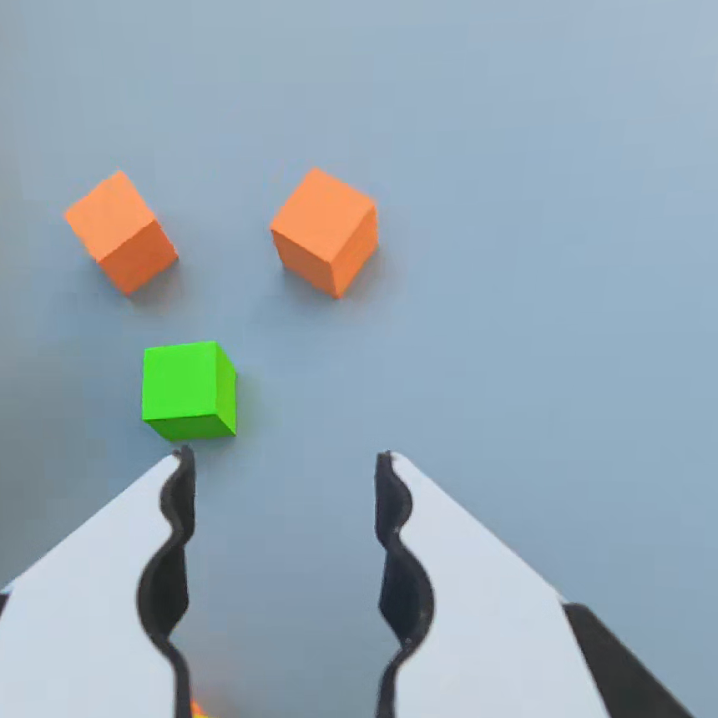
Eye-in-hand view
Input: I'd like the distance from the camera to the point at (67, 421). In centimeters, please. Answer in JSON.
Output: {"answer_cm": 24}
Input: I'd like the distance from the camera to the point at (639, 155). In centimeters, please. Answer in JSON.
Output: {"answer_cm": 27}
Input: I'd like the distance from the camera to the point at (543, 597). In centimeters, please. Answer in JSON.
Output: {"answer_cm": 9}
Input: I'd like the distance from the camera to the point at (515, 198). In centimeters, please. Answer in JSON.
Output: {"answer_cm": 26}
